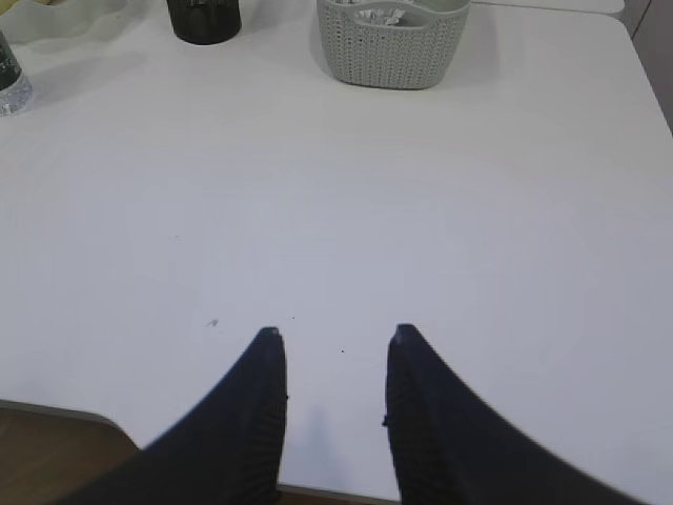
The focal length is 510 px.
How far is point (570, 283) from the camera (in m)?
0.394
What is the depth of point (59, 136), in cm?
49.1
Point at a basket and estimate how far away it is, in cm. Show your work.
Location: (394, 47)
Edge pixels: (322, 45), (459, 45)
Apparent span = 459 − 322 = 137 px
True span ≈ 13.5 cm
Distance = focal length × true span / apparent span = 510 × 13.5 / 137 = 50.3 cm
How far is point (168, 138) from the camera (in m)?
0.492
